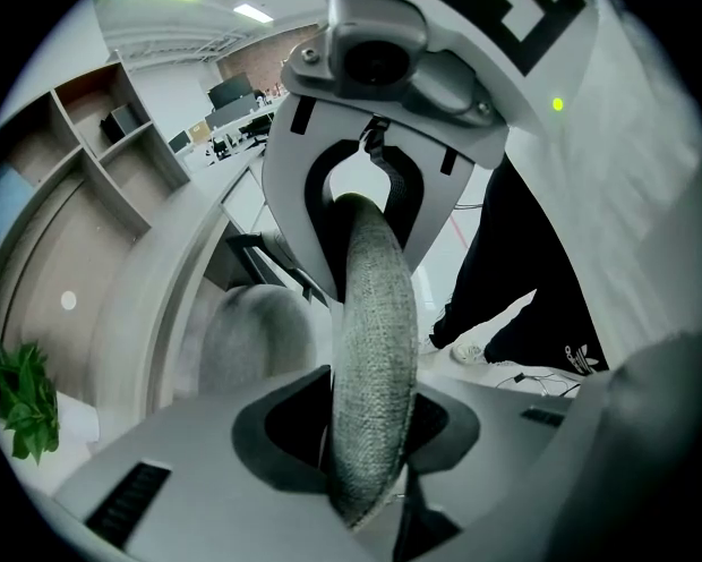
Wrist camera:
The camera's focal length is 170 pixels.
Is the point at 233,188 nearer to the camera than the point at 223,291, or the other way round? The point at 233,188
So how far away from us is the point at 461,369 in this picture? 693 millimeters
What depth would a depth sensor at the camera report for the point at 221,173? 399 millimeters
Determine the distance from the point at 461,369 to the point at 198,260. 1069 millimeters
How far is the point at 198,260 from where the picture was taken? 291 millimeters
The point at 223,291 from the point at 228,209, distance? 484 millimeters
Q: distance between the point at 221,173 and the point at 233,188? 100 millimeters
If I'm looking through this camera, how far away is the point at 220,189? 338 millimeters
